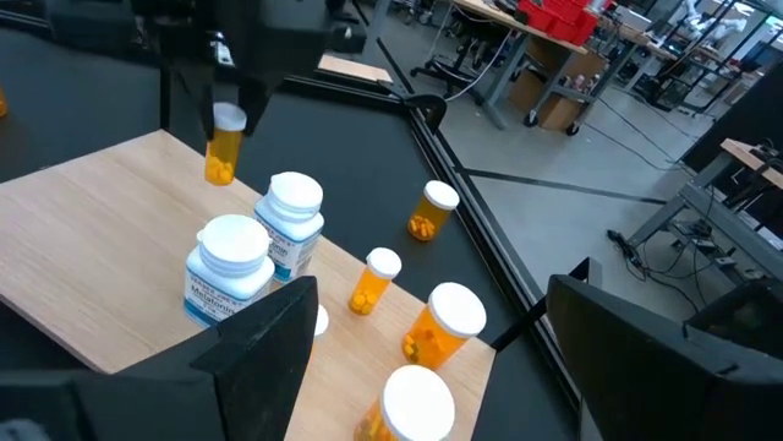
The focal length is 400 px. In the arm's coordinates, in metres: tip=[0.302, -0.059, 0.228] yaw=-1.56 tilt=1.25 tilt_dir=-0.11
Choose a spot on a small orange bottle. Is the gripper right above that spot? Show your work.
Small orange bottle: at (223, 151)
Spot straight below the gripper: below the image
Gap right in the image ≈ -0.110 m
Gap up in the image ≈ 0.190 m
Image right, in the arm's axes = (cos(yaw), sin(yaw)) = (cos(-1.56), sin(-1.56)) = (0.011, -1.000)
Image up, in the arm's axes = (-sin(yaw), cos(yaw)) = (1.000, 0.011)
Move = gap right × image right + gap up × image up = -0.110 × (0.011, -1.000) + 0.190 × (1.000, 0.011) = (0.189, 0.112) m
Goal = tip + move = (0.302, -0.059) + (0.189, 0.112) = (0.491, 0.053) m
Length of the move = √(0.189² + 0.112²) = 0.220 m
Lined up (within 0.02 m)? 0.220 ≥ 0.02, so no
